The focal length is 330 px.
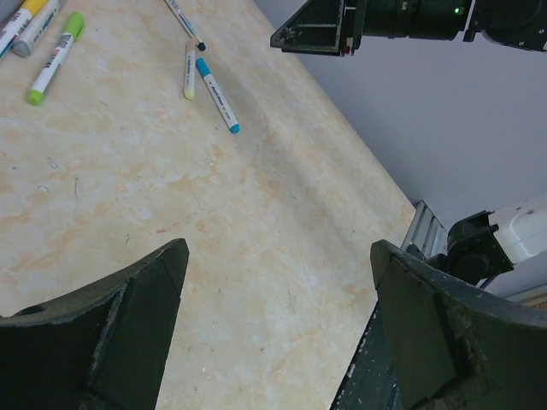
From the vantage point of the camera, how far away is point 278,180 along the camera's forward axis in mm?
445

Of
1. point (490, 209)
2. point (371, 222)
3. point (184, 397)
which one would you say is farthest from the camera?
point (490, 209)

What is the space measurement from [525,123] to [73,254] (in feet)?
2.50

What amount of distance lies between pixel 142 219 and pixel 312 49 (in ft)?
0.84

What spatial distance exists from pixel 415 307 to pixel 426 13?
0.36 meters

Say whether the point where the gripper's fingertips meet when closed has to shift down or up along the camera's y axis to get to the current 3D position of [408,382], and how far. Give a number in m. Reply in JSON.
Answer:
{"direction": "down", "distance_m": 0.038}

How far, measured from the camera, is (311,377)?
0.31 m

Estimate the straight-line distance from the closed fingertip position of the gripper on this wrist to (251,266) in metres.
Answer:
0.19

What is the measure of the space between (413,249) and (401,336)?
52.3 centimetres

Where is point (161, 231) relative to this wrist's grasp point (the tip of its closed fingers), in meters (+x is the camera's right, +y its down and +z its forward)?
(-0.102, 0.003, 0.140)

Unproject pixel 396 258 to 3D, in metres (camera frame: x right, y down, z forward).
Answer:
(0.042, 0.019, 0.118)

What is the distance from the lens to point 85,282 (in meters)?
0.23

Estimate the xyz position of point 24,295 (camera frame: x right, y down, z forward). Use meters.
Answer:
(-0.156, 0.056, 0.203)

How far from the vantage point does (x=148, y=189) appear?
0.995 ft

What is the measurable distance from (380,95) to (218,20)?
0.38 metres

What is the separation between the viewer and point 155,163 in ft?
1.06

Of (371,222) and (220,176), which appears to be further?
(371,222)

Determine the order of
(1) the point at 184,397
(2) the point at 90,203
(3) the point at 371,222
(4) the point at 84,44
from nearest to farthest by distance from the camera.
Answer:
(1) the point at 184,397
(2) the point at 90,203
(4) the point at 84,44
(3) the point at 371,222

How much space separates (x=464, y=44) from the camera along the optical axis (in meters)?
0.63

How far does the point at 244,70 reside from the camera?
546 mm

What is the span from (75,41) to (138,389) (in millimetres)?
363

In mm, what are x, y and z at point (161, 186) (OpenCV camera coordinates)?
(-109, -18, 315)

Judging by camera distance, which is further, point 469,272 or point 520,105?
point 520,105

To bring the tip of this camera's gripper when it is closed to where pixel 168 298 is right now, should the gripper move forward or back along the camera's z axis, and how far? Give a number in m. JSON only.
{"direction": "back", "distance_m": 0.025}

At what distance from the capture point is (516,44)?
327mm

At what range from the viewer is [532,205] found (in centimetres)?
40.3

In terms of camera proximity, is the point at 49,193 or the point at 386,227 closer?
the point at 49,193
